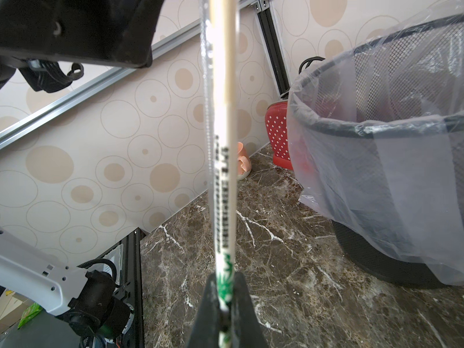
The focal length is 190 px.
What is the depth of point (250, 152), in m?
0.809
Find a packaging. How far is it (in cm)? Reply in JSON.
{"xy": [395, 128], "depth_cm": 14.5}
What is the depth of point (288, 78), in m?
0.729
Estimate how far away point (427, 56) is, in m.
0.258
